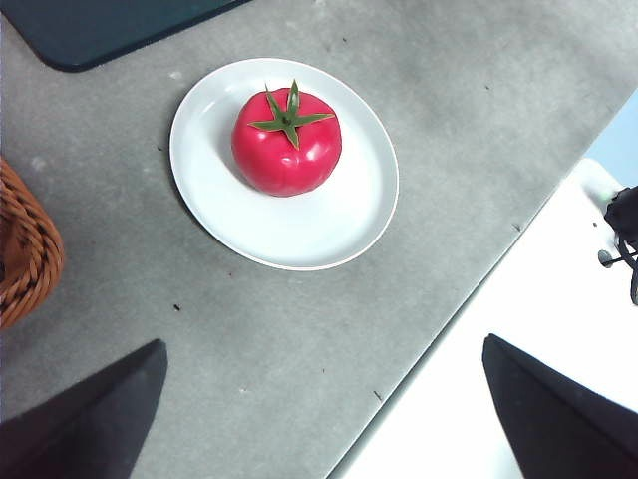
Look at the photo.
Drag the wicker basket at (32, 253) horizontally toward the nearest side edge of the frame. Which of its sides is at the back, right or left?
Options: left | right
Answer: right
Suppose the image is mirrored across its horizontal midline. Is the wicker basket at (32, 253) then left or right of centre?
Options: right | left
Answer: left
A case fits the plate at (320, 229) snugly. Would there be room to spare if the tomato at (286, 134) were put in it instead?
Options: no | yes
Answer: yes
